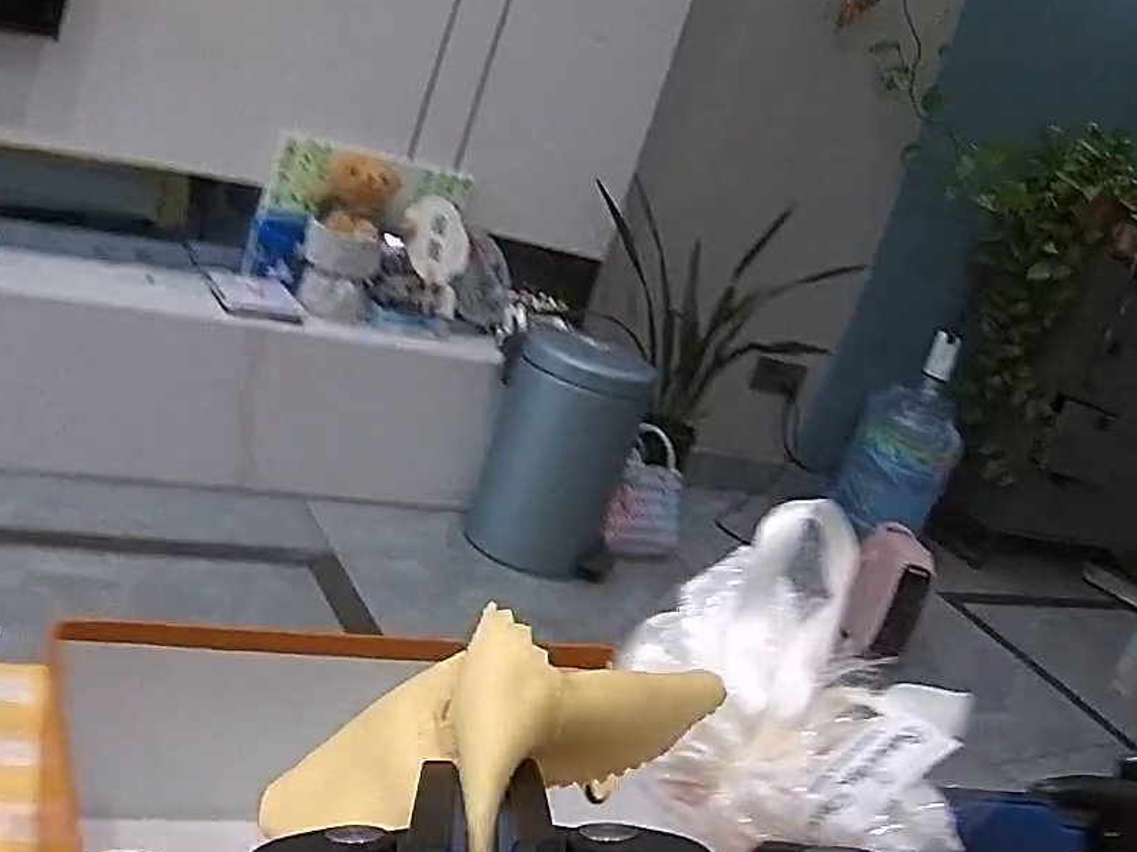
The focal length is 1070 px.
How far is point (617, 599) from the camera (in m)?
1.948
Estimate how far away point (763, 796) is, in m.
0.212
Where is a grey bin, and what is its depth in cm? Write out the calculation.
Position in the image: (577, 395)
Endpoints: (511, 567), (595, 339)
Apparent size = √((595 − 511)² + (567 − 339)²) = 243 px
True size ≈ 43.8 cm
Distance = focal length × true size / apparent size = 1070 × 43.8 / 243 = 192.9 cm
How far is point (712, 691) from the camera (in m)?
0.173
